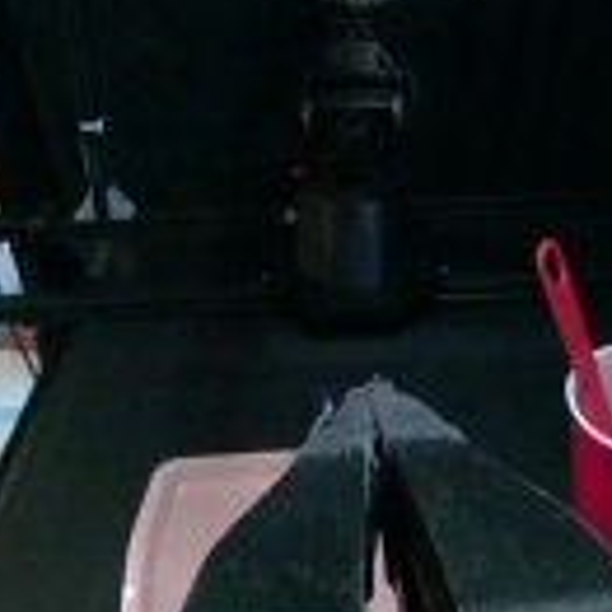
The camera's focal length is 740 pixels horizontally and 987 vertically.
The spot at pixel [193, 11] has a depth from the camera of 881 millimeters.
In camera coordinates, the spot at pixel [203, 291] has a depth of 799 millimeters.
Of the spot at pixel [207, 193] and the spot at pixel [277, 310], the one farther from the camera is the spot at pixel [207, 193].
